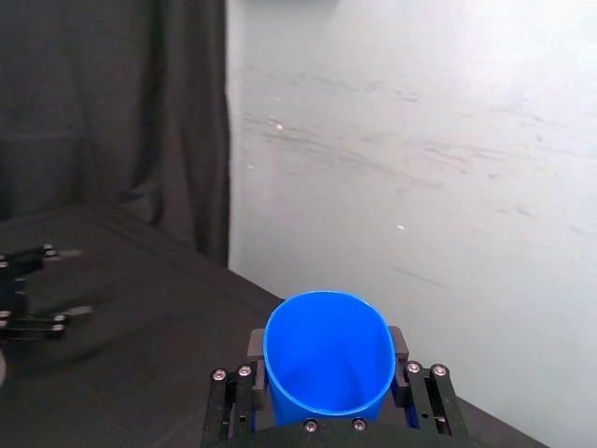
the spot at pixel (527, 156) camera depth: 54.9 centimetres.
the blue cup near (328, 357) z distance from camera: 19.0 centimetres.
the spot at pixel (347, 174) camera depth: 74.8 centimetres.
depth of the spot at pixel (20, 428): 33.2 centimetres.
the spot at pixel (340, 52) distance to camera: 68.4 centimetres.
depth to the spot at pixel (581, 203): 52.4 centimetres.
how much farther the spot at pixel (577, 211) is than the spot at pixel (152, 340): 8.2 centimetres.
